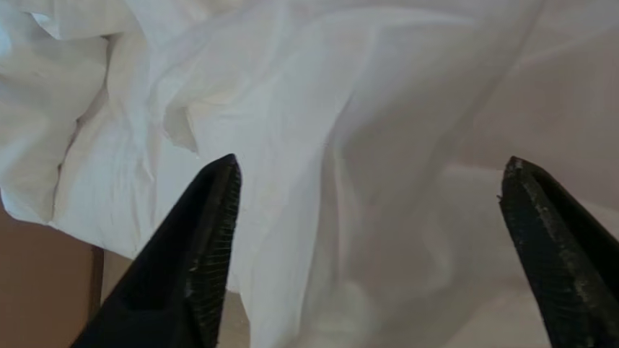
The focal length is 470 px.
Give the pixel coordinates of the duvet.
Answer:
[378,109]

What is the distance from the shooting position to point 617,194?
228 millimetres

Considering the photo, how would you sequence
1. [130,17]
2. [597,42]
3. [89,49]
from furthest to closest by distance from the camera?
1. [89,49]
2. [130,17]
3. [597,42]

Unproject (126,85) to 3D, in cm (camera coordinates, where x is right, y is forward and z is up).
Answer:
(-22.7, 59.9, 11.0)

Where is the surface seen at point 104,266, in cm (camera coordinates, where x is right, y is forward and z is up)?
(-82.2, 190.7, -37.4)

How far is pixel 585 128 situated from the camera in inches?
9.32

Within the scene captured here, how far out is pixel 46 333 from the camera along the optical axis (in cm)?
178.5

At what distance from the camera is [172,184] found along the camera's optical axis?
51.5cm

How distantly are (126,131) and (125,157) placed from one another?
3.2 cm

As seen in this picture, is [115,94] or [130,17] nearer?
[130,17]

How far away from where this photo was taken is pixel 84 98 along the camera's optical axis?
2.091 feet

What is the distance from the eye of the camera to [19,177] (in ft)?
2.262

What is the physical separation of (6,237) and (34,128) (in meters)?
1.291

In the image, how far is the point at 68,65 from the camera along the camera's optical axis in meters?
0.604

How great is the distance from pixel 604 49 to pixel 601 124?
38 mm

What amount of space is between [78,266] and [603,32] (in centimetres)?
199.6

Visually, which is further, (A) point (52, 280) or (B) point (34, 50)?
(A) point (52, 280)

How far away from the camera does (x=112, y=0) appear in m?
0.488
